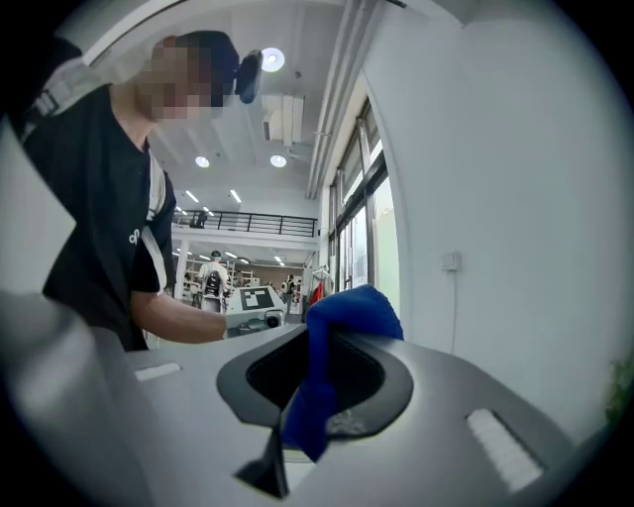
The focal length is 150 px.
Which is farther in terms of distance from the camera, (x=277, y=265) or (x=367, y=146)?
(x=277, y=265)

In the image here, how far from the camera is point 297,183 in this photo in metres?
5.408

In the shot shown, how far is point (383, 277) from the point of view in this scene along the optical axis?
161.9 centimetres

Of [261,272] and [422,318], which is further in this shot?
[261,272]

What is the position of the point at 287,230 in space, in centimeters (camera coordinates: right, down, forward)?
(-118.4, -79.2, 549.9)

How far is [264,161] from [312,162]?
175.4 cm

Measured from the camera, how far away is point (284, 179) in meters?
5.229

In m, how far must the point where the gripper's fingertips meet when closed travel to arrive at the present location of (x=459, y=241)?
0.728

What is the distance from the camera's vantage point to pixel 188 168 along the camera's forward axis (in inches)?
157.65

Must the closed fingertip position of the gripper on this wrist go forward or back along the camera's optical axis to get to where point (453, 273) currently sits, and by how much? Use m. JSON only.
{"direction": "forward", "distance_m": 0.419}

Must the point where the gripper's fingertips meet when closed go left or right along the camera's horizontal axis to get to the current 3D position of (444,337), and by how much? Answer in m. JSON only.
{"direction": "right", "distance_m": 0.573}

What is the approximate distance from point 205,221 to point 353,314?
6669 mm

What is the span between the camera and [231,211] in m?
5.331

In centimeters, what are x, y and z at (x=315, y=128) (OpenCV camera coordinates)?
(-11.0, -341.1, 346.7)

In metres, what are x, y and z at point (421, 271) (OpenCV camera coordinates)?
(0.553, 0.111, 0.720)

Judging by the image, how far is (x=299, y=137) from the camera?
145.62 inches

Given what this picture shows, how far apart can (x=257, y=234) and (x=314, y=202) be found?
2.549 m

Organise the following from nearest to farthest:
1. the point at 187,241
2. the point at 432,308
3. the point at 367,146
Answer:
the point at 432,308
the point at 367,146
the point at 187,241

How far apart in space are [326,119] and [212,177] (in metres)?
4.414

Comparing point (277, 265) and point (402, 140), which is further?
point (277, 265)

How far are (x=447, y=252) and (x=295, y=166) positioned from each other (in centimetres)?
545.0

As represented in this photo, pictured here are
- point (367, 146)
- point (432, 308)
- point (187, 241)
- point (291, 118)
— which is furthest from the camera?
point (187, 241)

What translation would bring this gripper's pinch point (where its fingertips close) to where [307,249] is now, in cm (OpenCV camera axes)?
(-42.8, -13.9, 535.3)

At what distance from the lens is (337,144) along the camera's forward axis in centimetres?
326.3

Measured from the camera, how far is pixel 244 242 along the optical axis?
5.148 meters

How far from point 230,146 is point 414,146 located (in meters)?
5.194

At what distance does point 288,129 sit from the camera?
134.09 inches
